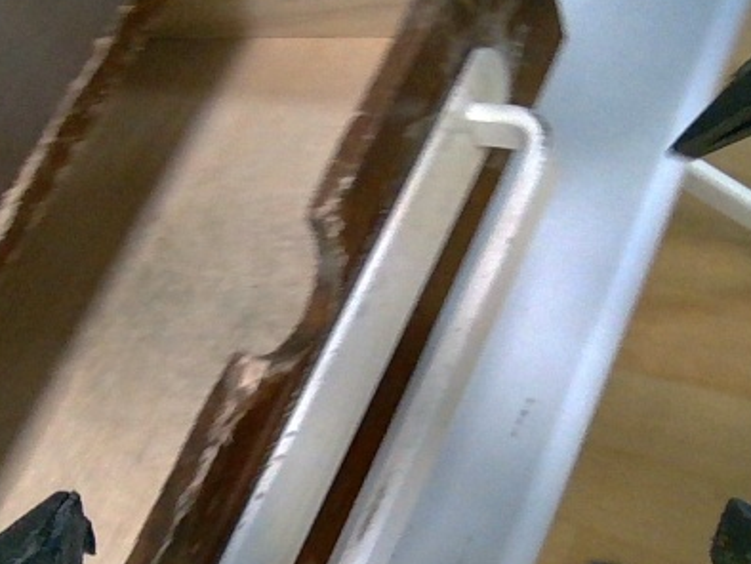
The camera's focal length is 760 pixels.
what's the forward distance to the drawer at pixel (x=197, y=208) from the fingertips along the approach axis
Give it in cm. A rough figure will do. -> 24 cm or so.
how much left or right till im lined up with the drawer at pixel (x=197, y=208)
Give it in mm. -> Around 61 mm left.
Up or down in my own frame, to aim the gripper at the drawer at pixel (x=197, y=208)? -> Shift down.
